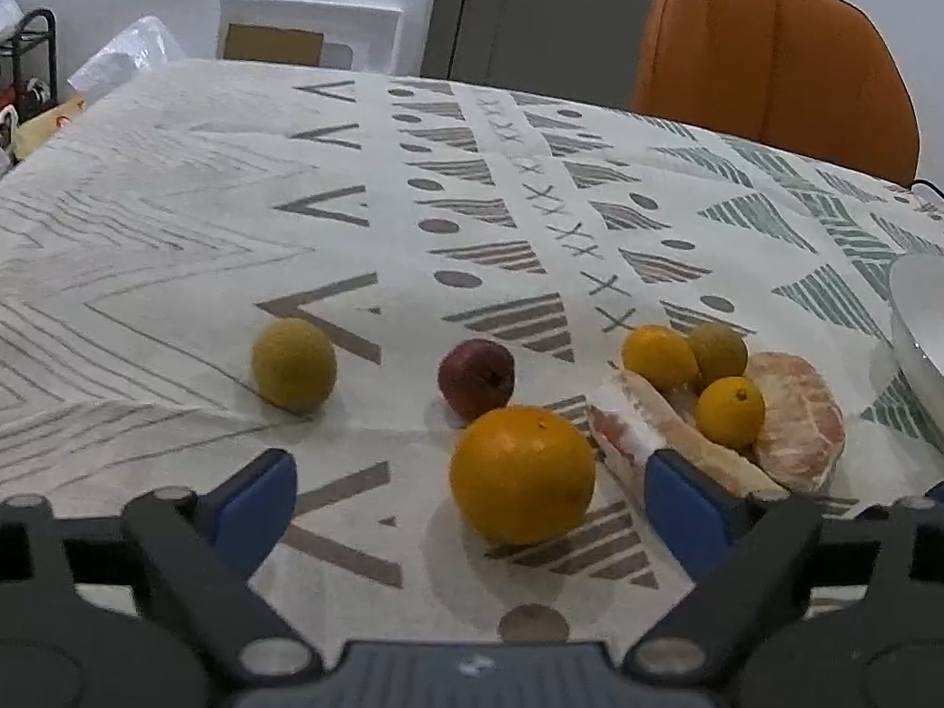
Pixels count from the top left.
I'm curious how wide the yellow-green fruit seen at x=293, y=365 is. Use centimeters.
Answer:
Looks like 2.7 centimeters.
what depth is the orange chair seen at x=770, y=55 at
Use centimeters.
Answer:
Roughly 77.5 centimeters from the viewpoint.
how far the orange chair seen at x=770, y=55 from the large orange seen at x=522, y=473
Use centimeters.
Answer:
Around 80.2 centimeters, point to point.
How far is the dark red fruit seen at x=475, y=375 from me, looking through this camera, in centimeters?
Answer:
20.6 centimeters, roughly.
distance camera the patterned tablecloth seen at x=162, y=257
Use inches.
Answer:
Looks like 9.5 inches.
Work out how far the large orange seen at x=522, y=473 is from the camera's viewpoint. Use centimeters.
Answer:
Depth: 16.1 centimeters.
